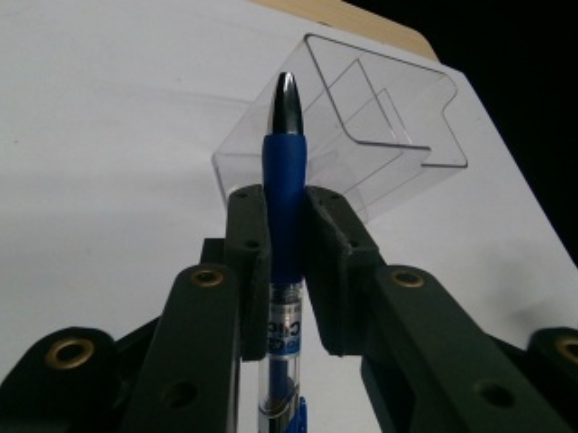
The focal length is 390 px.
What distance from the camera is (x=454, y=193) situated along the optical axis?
1.371 ft

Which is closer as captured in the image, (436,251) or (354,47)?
(354,47)

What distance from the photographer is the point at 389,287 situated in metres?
0.073

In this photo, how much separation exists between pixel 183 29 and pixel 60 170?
0.518 ft

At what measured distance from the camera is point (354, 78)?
220 millimetres

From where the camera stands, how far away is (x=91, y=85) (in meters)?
0.220

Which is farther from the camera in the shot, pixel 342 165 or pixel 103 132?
pixel 103 132

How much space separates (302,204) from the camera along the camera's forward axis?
10.5 cm

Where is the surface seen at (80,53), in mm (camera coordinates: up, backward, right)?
(99, -225, -126)

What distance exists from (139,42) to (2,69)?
9.1cm

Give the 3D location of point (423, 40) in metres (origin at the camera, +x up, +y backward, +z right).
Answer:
(0.272, -0.623, 0.207)

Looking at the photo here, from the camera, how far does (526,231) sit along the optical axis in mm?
480

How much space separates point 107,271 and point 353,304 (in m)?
0.141

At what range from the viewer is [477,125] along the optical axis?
54.4 cm

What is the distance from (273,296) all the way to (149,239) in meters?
0.120

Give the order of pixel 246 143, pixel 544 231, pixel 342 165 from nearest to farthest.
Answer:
pixel 342 165 < pixel 246 143 < pixel 544 231

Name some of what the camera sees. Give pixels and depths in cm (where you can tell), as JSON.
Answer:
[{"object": "blue pen", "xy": [284, 170], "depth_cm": 10.2}, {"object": "clear organizer", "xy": [362, 136]}]

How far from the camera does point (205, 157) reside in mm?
246
